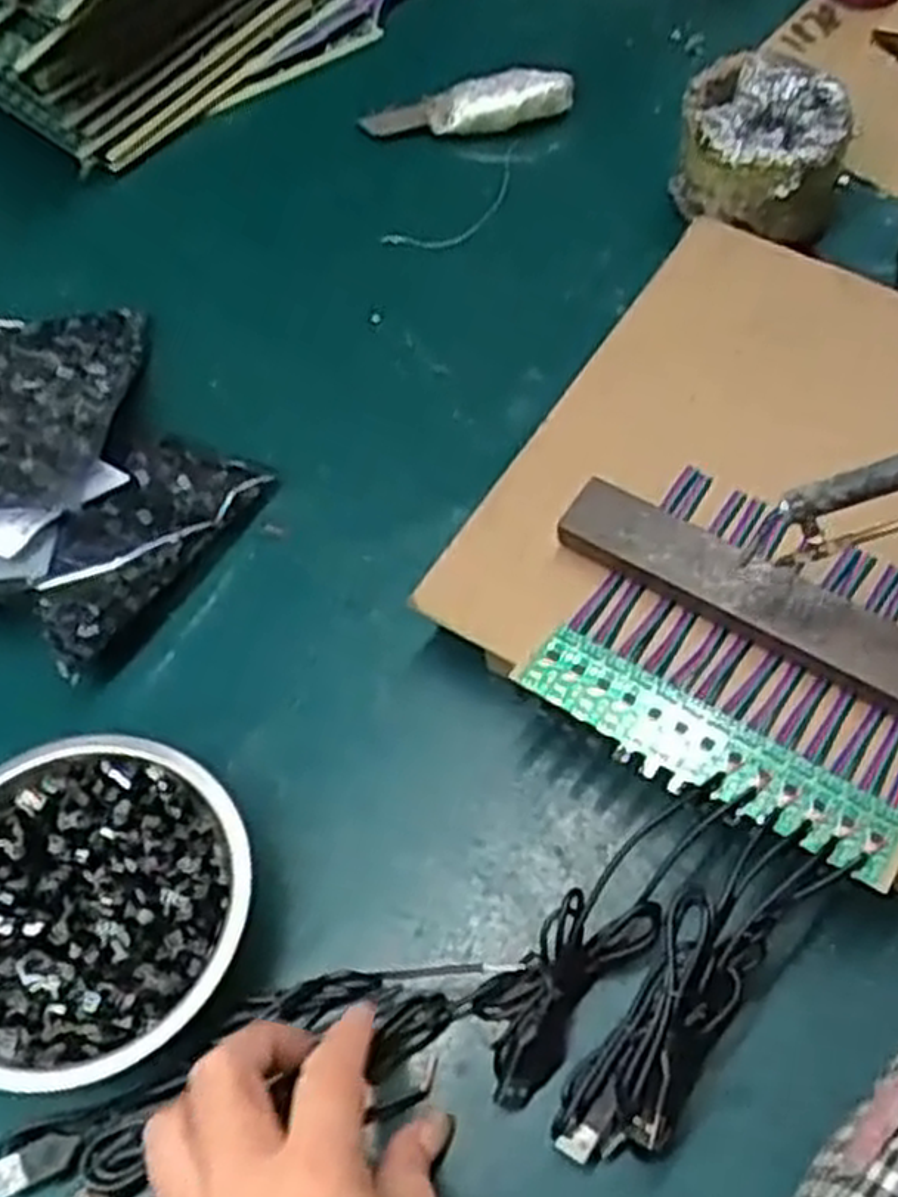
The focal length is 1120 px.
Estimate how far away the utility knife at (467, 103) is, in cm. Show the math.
Opposite edges: (370, 137), (575, 83)
Physical span parallel to the image plane ≈ 12.1 cm
Apparent span = sqrt((575 - 370)^2 + (137 - 83)^2) = 212 px
Distance = focal length * physical span / apparent span = 1120 * 12.1 / 212 = 63.9 cm
